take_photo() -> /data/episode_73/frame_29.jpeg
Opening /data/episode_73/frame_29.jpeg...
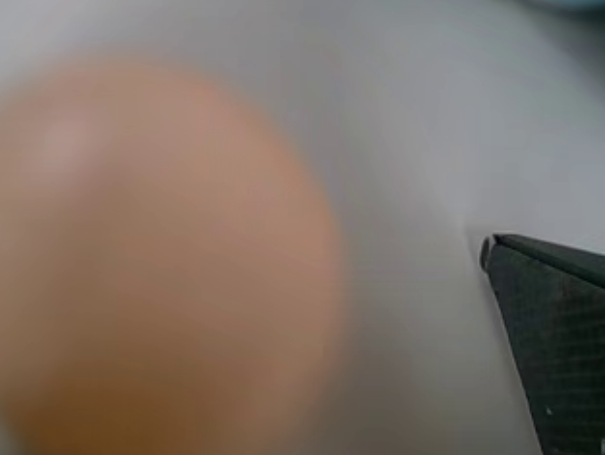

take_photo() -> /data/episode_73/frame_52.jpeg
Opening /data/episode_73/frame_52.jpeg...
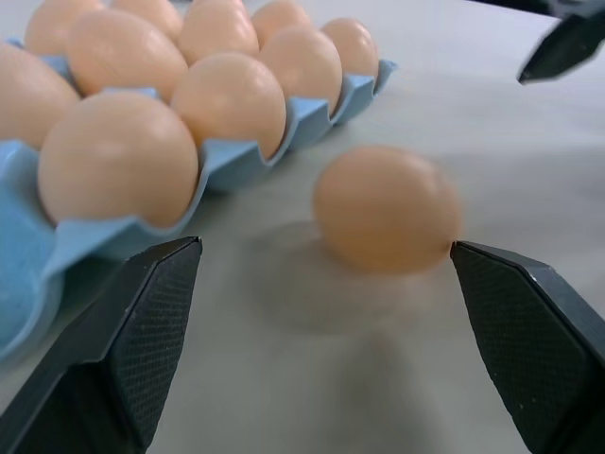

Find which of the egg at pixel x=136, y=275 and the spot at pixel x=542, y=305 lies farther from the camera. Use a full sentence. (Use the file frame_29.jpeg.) Between the egg at pixel x=136, y=275 and the spot at pixel x=542, y=305, the greater distance from the camera belongs to the spot at pixel x=542, y=305.
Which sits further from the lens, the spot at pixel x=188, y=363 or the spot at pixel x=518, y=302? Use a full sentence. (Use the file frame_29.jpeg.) Looking at the spot at pixel x=518, y=302 and the spot at pixel x=188, y=363, the one further back is the spot at pixel x=518, y=302.
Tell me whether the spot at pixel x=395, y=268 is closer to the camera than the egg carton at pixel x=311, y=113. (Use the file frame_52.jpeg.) yes
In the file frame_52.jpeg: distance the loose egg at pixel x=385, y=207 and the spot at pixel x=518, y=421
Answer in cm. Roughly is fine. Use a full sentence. The distance separating the loose egg at pixel x=385, y=207 and the spot at pixel x=518, y=421 is roughly 6 centimeters.
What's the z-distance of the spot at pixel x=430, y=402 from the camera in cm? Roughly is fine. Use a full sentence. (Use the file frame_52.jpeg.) Looking through the camera, the spot at pixel x=430, y=402 is about 10 centimeters away.
